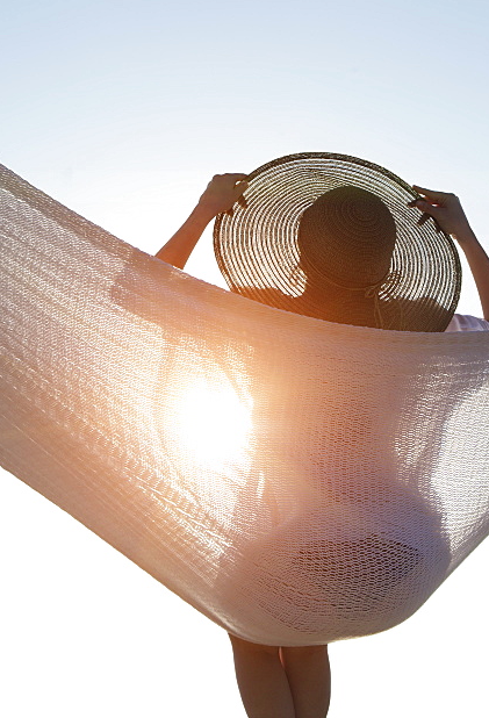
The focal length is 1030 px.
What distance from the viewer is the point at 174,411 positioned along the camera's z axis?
169 cm

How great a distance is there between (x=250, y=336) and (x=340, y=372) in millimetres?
168

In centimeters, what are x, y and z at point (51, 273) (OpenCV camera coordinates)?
(-30, -13, 158)

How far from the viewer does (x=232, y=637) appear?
6.63ft

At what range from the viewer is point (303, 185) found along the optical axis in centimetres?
206

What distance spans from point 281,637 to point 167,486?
37cm

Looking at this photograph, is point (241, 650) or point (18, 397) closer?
point (18, 397)

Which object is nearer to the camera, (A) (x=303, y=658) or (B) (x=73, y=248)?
(B) (x=73, y=248)

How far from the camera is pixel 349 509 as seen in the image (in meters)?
1.75

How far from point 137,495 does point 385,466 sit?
425 millimetres

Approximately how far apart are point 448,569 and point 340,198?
29.6 inches

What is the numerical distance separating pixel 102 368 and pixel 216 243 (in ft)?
1.61

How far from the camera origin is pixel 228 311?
5.07ft

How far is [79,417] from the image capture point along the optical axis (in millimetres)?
1692

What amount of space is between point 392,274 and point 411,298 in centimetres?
6

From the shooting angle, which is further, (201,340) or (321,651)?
(321,651)

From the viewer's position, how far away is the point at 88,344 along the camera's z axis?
1635 millimetres

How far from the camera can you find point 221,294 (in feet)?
5.00

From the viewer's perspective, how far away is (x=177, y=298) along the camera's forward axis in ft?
5.09

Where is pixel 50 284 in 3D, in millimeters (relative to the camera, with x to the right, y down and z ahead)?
(-299, -116, 1591)

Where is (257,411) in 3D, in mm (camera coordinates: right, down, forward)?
(21, 87, 1687)
